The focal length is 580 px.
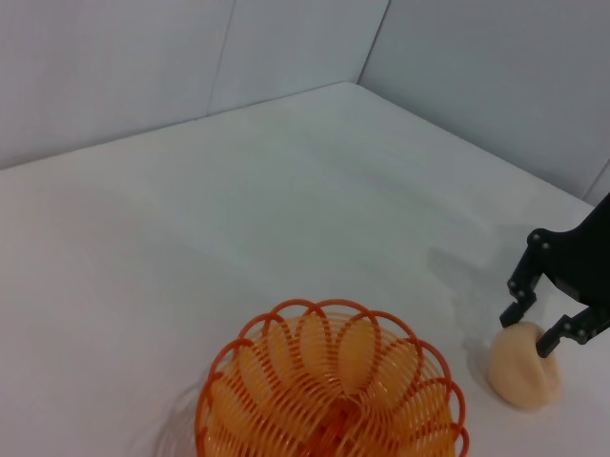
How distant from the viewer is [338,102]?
0.843 meters

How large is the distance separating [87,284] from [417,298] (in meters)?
0.268

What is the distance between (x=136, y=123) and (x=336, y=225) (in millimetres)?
214

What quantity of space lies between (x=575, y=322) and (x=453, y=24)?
60.8 centimetres

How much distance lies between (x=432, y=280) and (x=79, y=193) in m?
0.309

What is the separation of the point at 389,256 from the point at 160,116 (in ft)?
0.867

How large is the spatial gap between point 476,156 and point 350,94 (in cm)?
20.9

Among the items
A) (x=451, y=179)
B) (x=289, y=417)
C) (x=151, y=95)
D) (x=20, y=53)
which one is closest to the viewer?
(x=289, y=417)

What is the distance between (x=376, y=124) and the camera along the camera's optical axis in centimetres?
82.3

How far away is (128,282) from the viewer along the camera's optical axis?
392 millimetres

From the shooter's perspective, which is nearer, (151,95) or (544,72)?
(151,95)

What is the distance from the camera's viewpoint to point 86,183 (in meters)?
0.467

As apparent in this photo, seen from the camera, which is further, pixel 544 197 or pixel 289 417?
pixel 544 197

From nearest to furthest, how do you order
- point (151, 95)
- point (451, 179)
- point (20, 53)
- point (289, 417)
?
point (289, 417) → point (20, 53) → point (151, 95) → point (451, 179)

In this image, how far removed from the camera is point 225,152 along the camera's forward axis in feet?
1.945

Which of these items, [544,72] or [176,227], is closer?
[176,227]

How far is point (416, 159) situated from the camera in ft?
2.506

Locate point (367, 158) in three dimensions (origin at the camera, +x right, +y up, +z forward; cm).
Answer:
(8.4, 8.9, 70.9)

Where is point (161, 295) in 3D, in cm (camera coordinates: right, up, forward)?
(-9.3, -4.4, 39.3)

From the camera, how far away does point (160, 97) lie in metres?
0.564

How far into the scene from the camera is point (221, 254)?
0.452 m

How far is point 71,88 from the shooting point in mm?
465

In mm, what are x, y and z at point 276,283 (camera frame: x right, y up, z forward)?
(-17, -40, 447)
